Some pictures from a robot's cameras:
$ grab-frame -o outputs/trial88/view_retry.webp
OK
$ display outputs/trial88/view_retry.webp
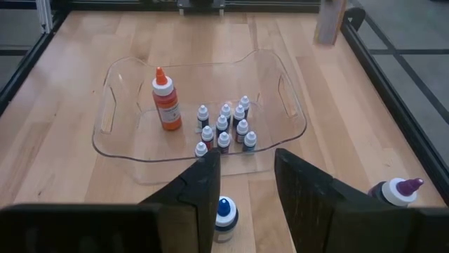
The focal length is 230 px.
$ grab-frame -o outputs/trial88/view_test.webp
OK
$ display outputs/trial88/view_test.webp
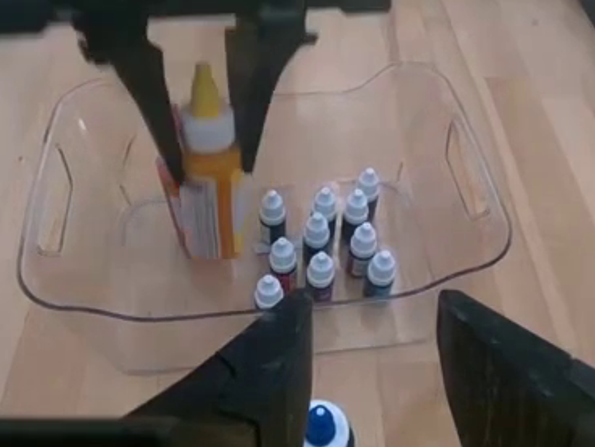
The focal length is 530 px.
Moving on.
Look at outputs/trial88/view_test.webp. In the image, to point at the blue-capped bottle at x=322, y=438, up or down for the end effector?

Down in the wrist-cam view.

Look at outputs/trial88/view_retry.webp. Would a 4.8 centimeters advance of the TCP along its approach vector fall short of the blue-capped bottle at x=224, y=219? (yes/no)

yes

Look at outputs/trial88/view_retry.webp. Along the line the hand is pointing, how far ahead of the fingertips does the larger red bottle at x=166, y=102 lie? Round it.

Roughly 23 centimeters.

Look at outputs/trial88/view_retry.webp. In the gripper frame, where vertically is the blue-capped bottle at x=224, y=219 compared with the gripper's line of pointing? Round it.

Around 11 centimeters down, I think.

